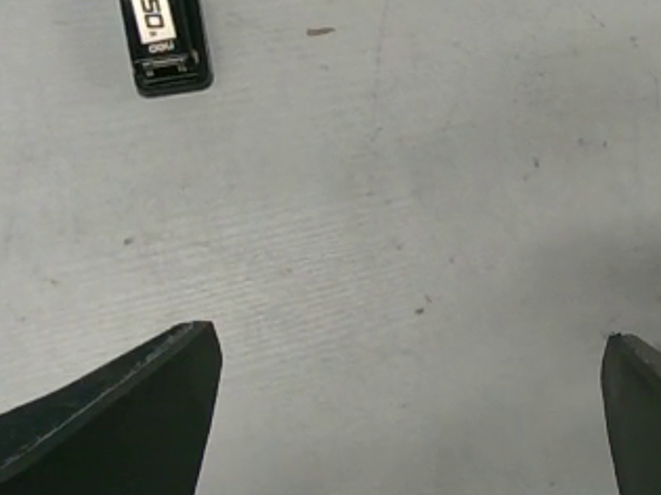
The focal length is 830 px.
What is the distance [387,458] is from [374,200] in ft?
0.360

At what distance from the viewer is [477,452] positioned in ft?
1.126

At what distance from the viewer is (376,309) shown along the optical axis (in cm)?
35.2

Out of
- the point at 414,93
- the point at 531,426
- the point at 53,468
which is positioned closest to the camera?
the point at 53,468

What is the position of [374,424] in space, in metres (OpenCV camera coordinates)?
(0.019, 0.074, 0.345)

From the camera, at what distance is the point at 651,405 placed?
0.360 feet

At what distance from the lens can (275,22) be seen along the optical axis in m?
0.372

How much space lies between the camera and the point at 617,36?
37.4 cm

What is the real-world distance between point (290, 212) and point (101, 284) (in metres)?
0.083

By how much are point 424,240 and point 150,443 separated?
9.73 inches

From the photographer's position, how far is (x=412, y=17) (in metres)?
0.373

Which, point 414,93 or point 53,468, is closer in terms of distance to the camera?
point 53,468

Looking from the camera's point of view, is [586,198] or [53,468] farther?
[586,198]

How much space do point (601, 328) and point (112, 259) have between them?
0.690 ft

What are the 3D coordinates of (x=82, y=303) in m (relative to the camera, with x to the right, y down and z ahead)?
(-0.100, 0.023, 0.352)

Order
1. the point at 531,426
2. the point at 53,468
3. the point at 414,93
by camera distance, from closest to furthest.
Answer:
1. the point at 53,468
2. the point at 531,426
3. the point at 414,93

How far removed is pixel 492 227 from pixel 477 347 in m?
0.053

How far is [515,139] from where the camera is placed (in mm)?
365

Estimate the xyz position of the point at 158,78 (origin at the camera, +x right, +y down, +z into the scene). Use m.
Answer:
(-0.071, -0.070, 0.356)

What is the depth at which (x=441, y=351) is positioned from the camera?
1.148 feet

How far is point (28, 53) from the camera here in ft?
1.208
